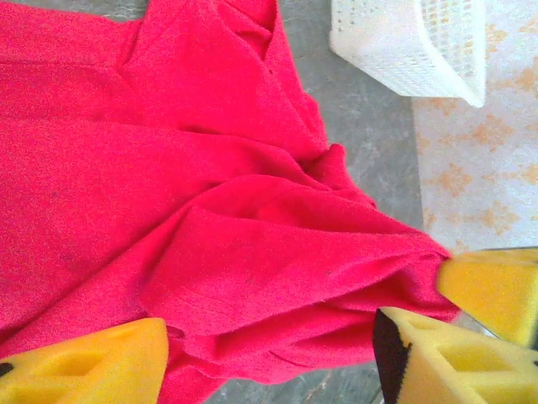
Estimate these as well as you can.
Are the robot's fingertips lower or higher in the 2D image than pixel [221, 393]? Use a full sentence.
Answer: In the 2D image, the robot's fingertips appear higher than pixel [221, 393].
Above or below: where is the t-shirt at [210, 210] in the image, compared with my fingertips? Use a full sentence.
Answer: In the image, the t-shirt at [210, 210] is above the fingertips.
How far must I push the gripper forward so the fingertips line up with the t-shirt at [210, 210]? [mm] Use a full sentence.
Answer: Projected onto the approach axis, the distance from the fingertips to the t-shirt at [210, 210] comes to 100 millimeters.
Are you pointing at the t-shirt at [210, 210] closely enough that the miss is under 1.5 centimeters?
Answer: No
